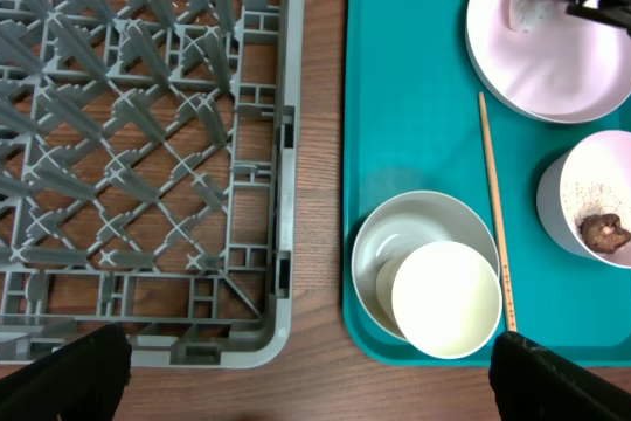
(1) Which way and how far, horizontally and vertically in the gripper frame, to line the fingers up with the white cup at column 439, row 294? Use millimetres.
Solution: right 86 millimetres and down 88 millimetres
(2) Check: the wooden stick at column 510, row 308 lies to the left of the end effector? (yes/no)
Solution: no
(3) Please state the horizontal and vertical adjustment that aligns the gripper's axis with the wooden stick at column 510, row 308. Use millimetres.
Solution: right 180 millimetres and down 157 millimetres
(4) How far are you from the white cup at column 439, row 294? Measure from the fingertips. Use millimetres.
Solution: 180 millimetres
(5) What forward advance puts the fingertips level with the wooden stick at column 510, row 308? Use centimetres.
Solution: 19.9 centimetres
